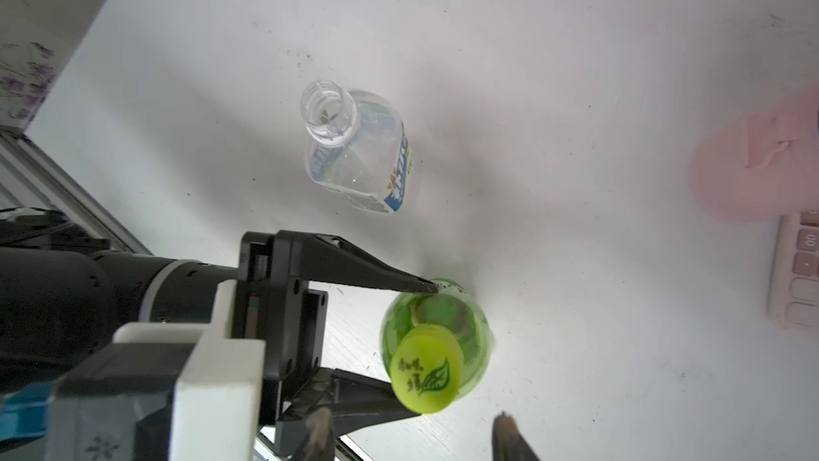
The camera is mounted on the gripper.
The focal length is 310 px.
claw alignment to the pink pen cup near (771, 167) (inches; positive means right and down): (+11.5, -1.4)
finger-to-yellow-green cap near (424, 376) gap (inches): 1.2
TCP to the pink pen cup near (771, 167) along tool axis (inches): 7.7
